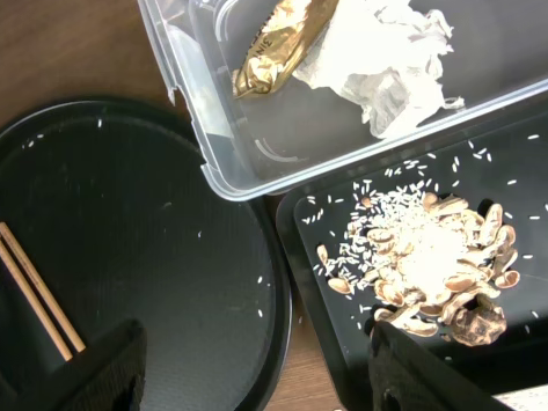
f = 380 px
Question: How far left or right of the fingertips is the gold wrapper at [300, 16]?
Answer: 0.033 meters right.

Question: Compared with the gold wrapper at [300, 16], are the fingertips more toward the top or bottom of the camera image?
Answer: Bottom.

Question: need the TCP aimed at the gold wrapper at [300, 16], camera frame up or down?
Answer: Up.

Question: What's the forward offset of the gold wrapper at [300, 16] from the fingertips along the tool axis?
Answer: 0.246 meters.

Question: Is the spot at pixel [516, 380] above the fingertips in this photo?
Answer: No.

